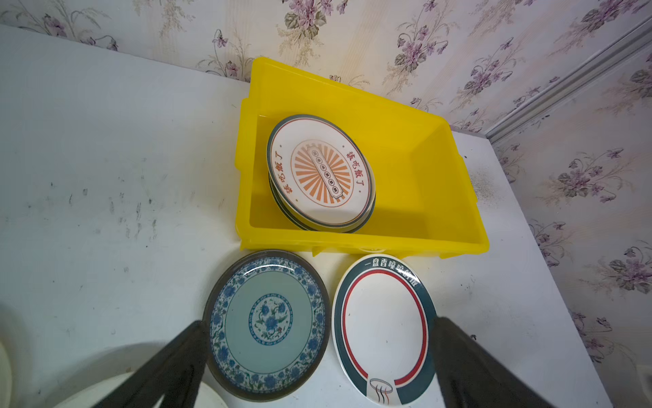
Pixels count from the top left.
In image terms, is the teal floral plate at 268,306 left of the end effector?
Yes
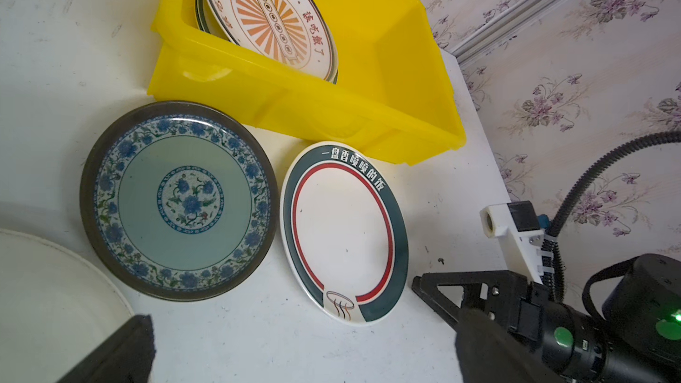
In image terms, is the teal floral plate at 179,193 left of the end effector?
Yes
